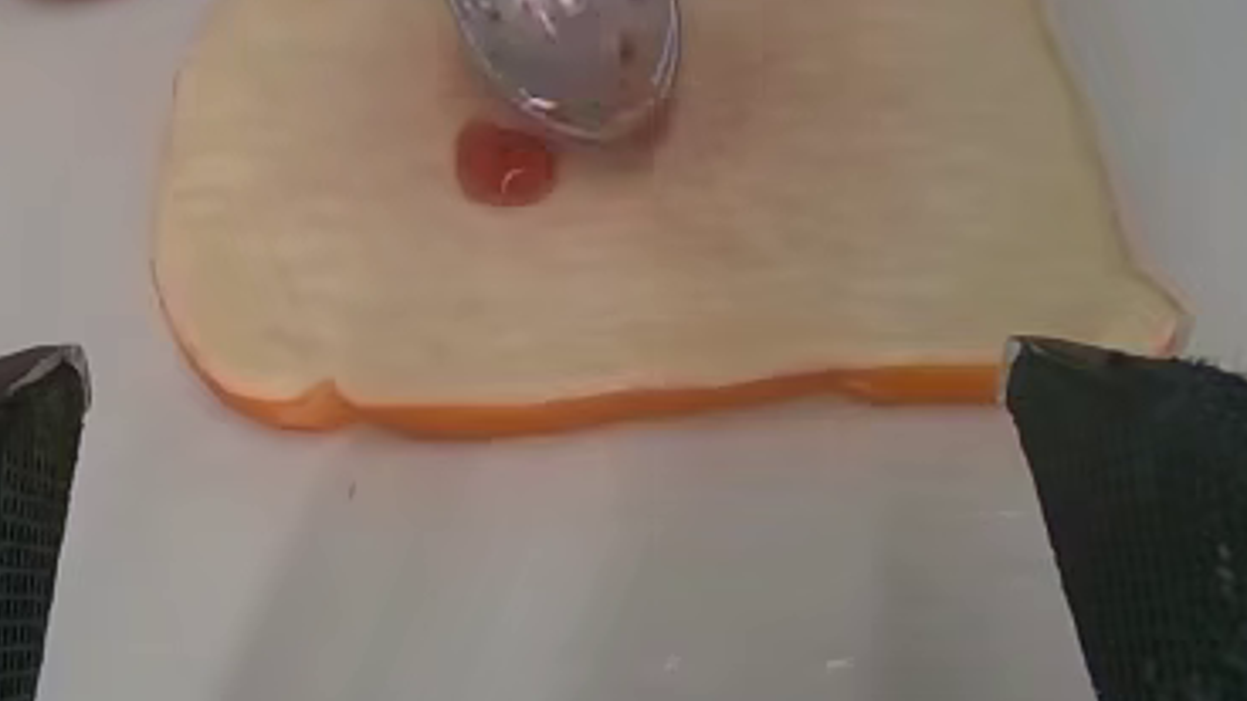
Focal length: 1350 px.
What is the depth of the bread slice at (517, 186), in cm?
19.1
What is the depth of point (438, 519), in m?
0.176
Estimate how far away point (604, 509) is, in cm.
17.1
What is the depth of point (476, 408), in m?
0.175
